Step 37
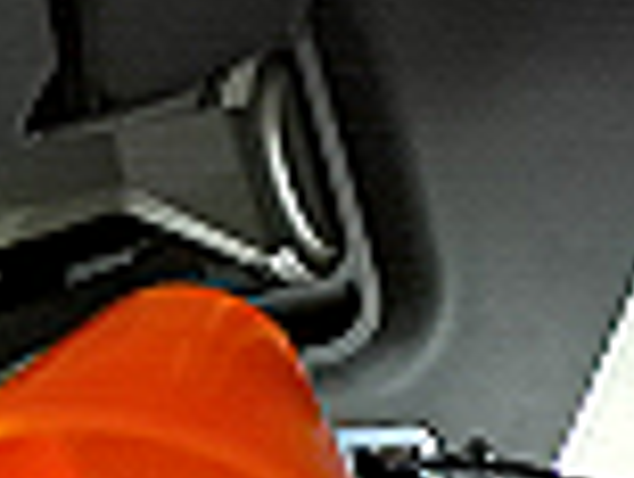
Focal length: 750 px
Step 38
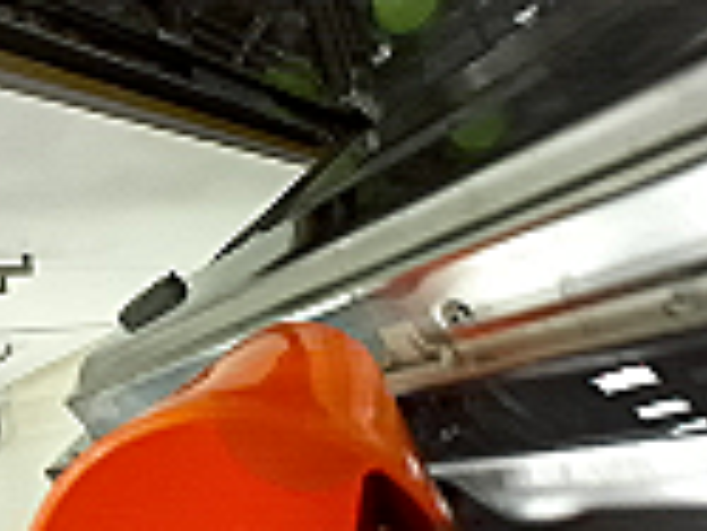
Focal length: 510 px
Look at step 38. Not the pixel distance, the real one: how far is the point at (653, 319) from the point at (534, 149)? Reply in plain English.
The estimated distance from the point at (534, 149) to the point at (653, 319) is 6.2 cm.
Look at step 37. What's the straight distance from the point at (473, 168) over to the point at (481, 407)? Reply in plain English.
The 3D distance between the point at (473, 168) and the point at (481, 407) comes to 12.6 cm.
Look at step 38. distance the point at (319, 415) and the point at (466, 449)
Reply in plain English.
The segment joining the point at (319, 415) and the point at (466, 449) has a length of 11.3 cm.
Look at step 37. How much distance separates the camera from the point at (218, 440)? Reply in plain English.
The camera sees the point at (218, 440) at a depth of 10.3 cm.
